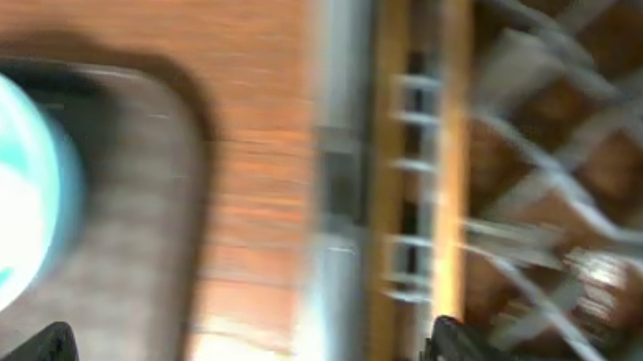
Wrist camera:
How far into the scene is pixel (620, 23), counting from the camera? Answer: I'd say 235 mm.
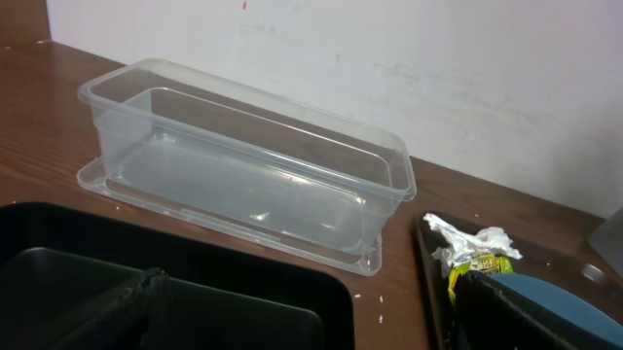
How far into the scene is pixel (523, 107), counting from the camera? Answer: I'd say 563 mm.
